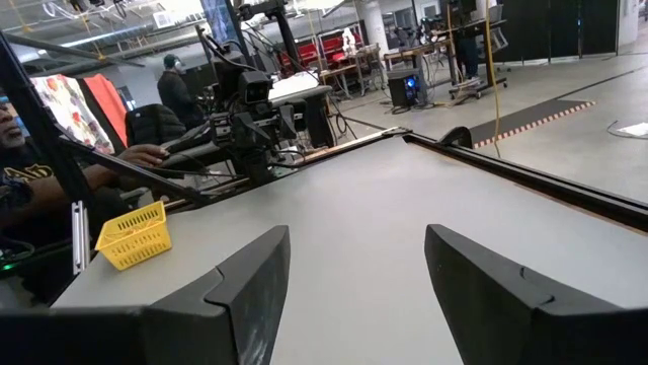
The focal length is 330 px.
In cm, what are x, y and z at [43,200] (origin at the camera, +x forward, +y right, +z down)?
(76.0, -66.6, 3.5)

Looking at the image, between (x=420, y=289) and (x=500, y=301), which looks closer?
(x=500, y=301)

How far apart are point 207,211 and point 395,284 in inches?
18.98

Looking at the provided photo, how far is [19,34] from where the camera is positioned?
3.678 metres

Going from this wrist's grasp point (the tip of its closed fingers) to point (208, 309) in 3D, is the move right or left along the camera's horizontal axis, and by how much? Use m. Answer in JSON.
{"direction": "left", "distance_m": 0.031}

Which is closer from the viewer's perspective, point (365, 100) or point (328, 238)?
point (328, 238)

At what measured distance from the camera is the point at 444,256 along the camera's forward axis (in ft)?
0.303

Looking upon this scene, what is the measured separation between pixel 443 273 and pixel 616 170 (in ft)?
8.130

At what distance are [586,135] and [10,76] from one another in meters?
3.098

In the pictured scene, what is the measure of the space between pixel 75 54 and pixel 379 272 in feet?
16.166

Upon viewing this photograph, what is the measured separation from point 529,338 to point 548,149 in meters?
2.824

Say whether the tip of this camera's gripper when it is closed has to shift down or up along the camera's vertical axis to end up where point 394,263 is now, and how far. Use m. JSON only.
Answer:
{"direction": "down", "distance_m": 0.069}

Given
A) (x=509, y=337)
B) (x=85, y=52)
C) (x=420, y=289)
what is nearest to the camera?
(x=509, y=337)

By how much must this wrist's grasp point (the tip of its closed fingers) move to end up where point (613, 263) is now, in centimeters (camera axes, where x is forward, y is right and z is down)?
(17.7, 23.8, 5.0)

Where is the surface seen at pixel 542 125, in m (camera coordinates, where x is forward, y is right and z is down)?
(2.835, 1.846, -0.517)

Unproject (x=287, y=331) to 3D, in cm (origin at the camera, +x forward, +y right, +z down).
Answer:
(32.3, -4.1, 14.3)

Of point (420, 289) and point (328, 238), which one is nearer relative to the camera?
point (420, 289)

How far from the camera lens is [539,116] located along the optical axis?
3.043 m

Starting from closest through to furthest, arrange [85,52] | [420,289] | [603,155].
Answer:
[420,289], [603,155], [85,52]

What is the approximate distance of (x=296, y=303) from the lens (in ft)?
1.166

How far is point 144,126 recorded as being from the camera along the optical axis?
2.492 meters

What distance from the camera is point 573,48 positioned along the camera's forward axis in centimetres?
453.1

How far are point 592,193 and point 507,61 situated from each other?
572.3 centimetres

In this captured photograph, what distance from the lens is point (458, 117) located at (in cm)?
356.4

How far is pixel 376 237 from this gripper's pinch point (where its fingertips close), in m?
0.329

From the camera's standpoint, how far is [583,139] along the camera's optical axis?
2389 millimetres

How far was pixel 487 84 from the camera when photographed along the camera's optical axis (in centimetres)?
426.4
